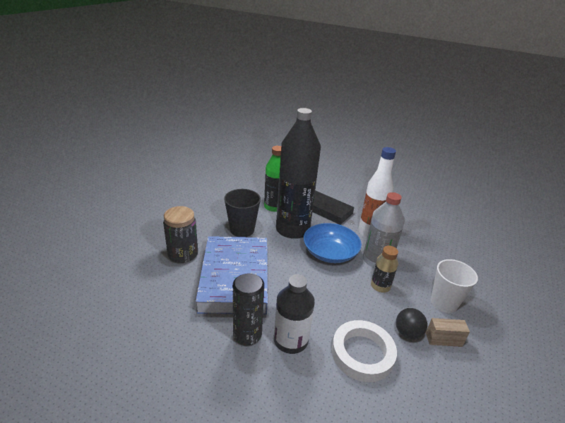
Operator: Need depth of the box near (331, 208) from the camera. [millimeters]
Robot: It's 1048 mm away.
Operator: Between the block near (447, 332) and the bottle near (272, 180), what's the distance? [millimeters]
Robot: The distance is about 531 mm.
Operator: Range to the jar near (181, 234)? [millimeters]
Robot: Its depth is about 820 mm.
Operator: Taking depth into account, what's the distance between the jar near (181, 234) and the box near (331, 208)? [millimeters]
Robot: Estimated: 415 mm.
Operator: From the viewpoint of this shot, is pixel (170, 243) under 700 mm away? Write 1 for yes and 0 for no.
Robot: 0
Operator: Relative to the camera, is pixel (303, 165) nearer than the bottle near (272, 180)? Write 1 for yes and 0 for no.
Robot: 1
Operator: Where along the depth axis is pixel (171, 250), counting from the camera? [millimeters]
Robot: Roughly 849 mm.
